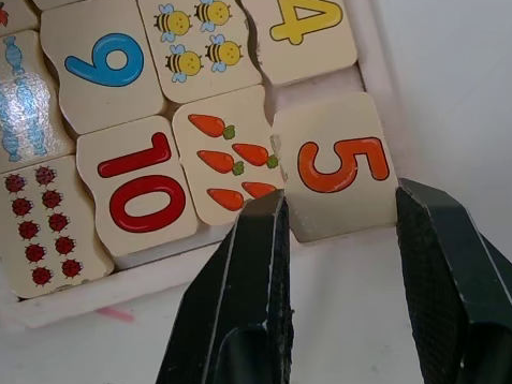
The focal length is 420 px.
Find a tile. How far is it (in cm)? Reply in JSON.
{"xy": [96, 45], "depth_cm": 11.5}
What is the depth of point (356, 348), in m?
0.13
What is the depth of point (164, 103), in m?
0.12
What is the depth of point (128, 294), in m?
0.12
